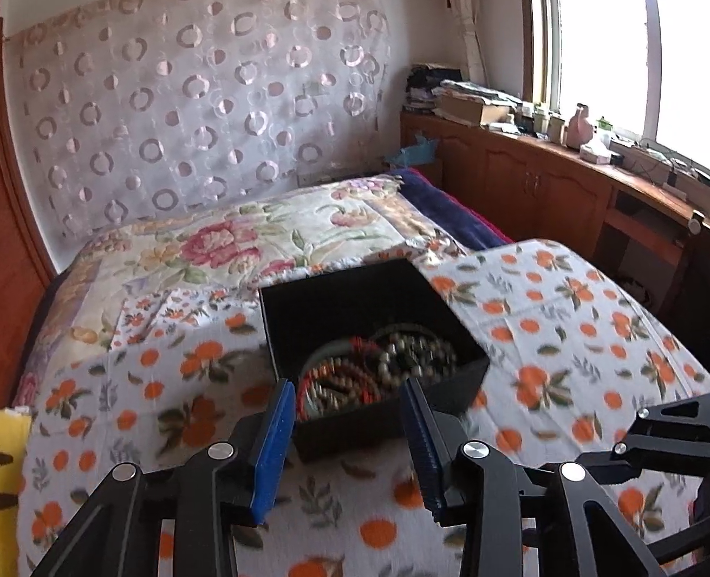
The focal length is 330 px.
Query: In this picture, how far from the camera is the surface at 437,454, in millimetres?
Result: around 76 mm
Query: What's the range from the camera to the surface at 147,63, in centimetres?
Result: around 125 cm
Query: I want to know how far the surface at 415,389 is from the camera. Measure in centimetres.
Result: around 11 cm
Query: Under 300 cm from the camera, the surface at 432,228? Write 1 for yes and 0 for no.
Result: 1
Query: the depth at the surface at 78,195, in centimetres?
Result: around 142 cm
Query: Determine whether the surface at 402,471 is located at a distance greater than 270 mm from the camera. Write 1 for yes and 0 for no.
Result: 0
